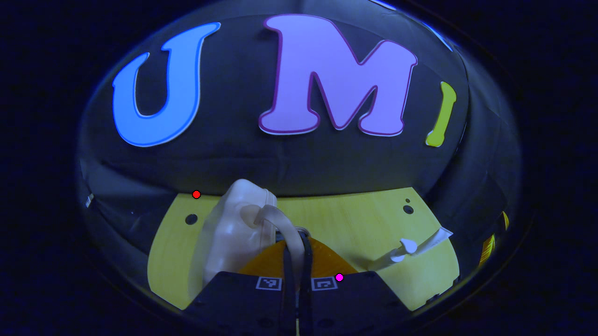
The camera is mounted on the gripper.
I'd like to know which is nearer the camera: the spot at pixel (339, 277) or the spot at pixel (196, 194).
spot at pixel (339, 277)
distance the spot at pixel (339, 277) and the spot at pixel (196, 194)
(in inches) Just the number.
24.3
